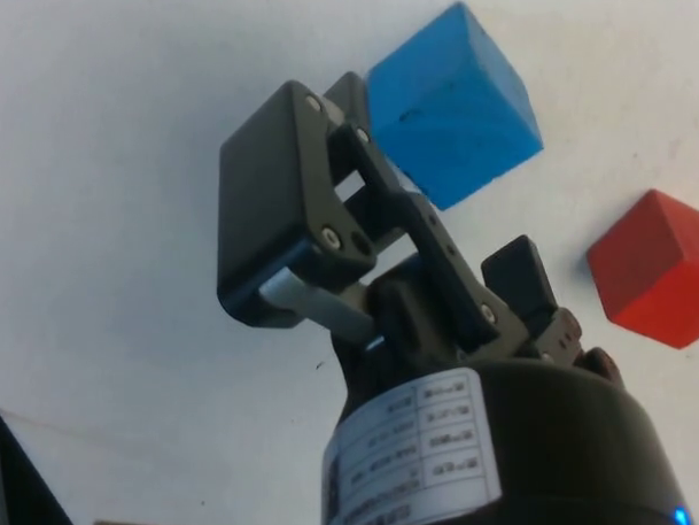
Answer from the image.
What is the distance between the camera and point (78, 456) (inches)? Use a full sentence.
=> Measured from the camera, point (78, 456) is 21.2in away.
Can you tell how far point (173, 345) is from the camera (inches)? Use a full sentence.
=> The distance from the camera to point (173, 345) is 17.4in.
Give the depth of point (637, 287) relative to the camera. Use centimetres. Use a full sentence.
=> From the lens, point (637, 287) is about 32.9cm away.
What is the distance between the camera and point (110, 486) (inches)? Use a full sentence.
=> In camera coordinates, point (110, 486) has a depth of 22.4in.
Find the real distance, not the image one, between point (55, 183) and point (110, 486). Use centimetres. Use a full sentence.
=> A string stretched from point (55, 183) to point (110, 486) would measure 31.0cm.
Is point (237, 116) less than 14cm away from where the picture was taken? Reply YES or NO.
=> NO
